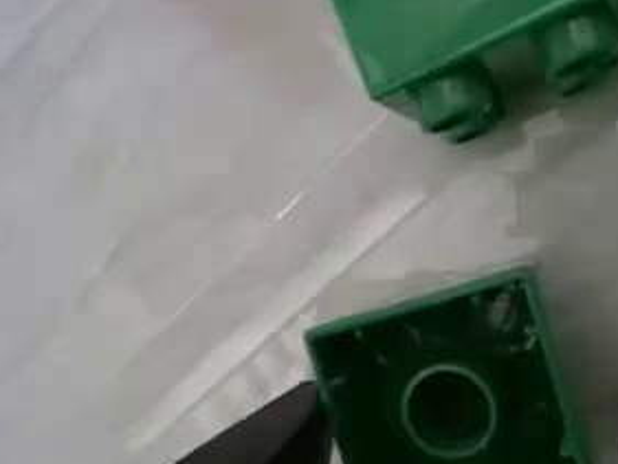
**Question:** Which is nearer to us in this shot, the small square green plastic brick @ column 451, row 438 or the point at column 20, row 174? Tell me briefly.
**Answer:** the small square green plastic brick @ column 451, row 438

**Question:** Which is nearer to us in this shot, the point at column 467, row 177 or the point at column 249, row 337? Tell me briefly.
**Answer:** the point at column 467, row 177

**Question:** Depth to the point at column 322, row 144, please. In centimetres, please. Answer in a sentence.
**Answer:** I'd say 12.5 cm.

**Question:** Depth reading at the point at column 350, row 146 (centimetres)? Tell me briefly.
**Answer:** 12.3 cm from the camera.

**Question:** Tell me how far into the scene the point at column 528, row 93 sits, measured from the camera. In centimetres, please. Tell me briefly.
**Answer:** About 11.1 cm from the camera.

